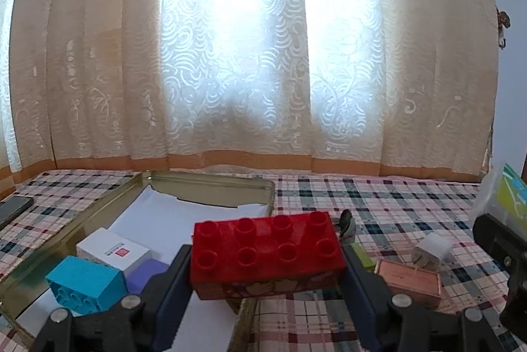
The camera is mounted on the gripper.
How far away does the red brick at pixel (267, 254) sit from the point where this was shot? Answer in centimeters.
9.9 centimeters
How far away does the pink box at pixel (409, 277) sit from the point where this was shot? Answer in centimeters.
21.4 centimeters
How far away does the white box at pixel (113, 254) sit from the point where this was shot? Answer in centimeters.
20.7 centimeters
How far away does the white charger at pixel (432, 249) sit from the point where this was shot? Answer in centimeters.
24.5 centimeters
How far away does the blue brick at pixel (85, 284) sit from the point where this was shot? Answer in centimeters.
15.8 centimeters
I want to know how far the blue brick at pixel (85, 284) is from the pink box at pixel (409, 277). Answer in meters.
0.284 meters
